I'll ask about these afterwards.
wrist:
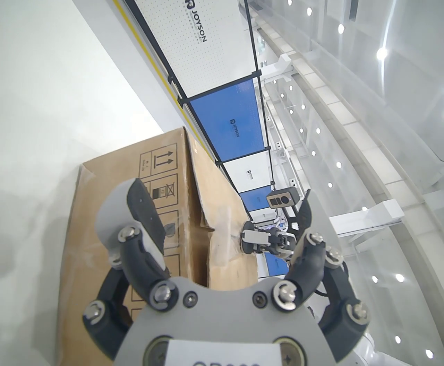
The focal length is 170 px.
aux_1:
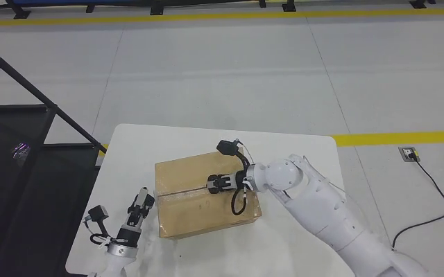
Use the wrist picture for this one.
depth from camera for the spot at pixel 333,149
~7.64 m

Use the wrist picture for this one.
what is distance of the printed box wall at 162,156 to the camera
~0.18 m

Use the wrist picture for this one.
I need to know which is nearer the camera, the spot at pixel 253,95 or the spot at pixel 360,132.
the spot at pixel 253,95

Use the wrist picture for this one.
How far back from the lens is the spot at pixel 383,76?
~5.24 m

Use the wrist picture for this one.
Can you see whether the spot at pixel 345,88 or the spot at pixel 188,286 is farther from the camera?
the spot at pixel 345,88

